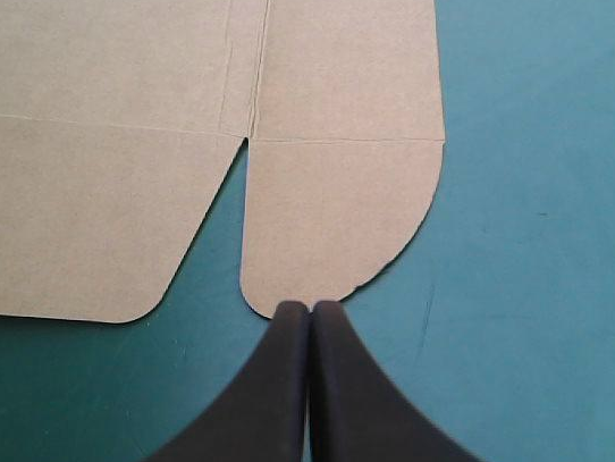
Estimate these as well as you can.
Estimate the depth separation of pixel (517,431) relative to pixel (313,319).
11.2 centimeters.
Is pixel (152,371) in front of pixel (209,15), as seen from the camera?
Yes.
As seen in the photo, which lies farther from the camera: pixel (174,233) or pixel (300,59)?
Pixel (300,59).
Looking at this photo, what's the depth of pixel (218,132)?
28.7 centimeters.
